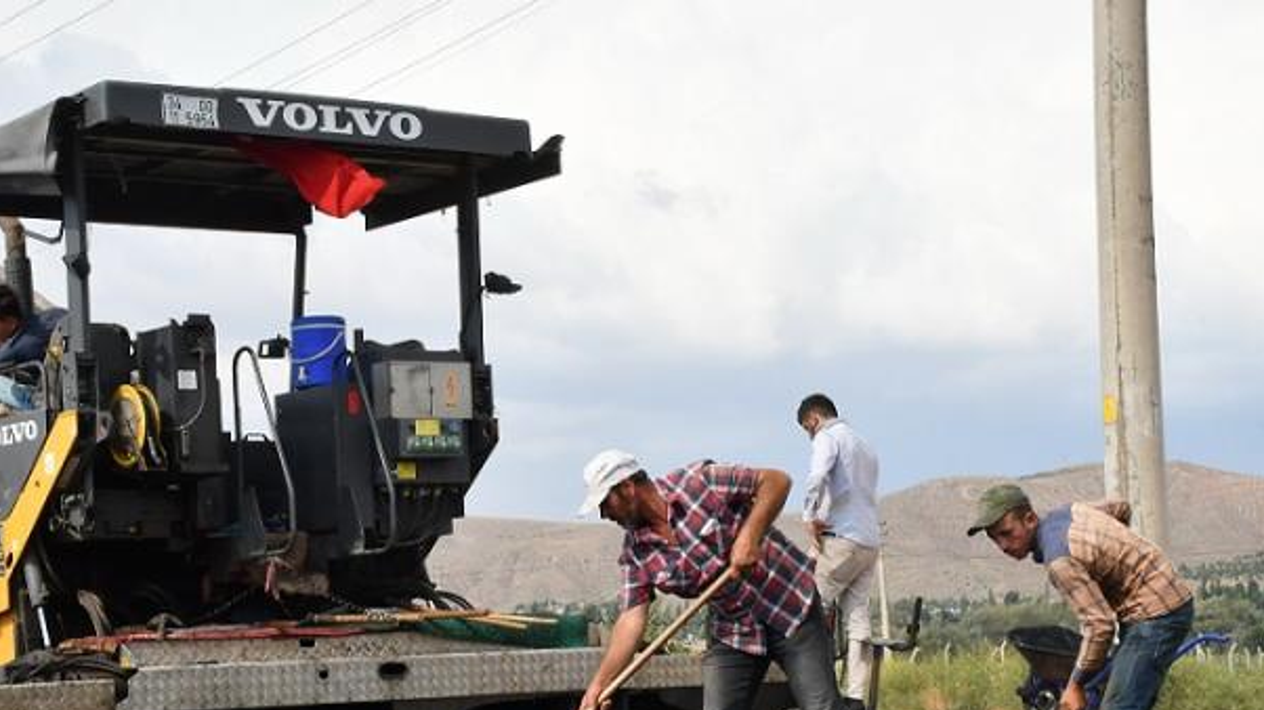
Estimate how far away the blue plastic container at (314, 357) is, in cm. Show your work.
Opposite edges: (318, 315), (318, 387)
Real span ≈ 27.8 cm
Span in pixels = 387 − 315 = 72 px
Focal length ≈ 2400 px
Depth = focal length × real span ÷ span in pixels = 2400 × 27.8 ÷ 72 = 926.7 cm
